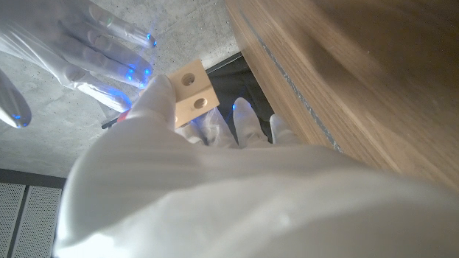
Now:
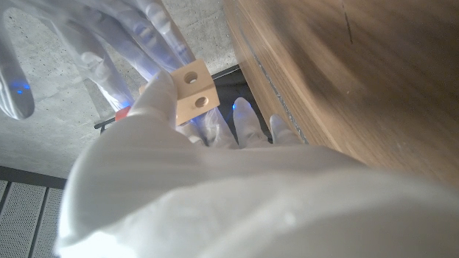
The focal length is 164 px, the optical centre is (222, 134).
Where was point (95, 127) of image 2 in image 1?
[102, 127]
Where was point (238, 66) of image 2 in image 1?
[240, 54]
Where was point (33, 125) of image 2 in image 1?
[43, 129]
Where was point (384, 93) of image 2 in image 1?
[416, 42]
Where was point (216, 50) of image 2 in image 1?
[217, 39]
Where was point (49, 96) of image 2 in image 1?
[56, 99]
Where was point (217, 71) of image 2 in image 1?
[219, 60]
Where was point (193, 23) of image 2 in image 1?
[191, 11]
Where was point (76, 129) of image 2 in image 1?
[85, 130]
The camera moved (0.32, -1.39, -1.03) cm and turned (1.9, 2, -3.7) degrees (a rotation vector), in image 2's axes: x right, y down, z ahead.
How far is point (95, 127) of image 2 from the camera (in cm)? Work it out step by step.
Same point in image 1: (102, 127)
Lens distortion: small
With the camera's turn undone = (102, 127) rotated by (-1.9, -2, 3.7) degrees = (94, 124)
Disparity in y = 124 - 127 = -3 px, too small to triangulate
Depth ≈ 92.3 cm
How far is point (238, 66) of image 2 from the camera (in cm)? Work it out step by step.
Same point in image 1: (240, 54)
Lens distortion: small, but non-square pixels can throw off triangulation
Depth ≈ 80.0 cm
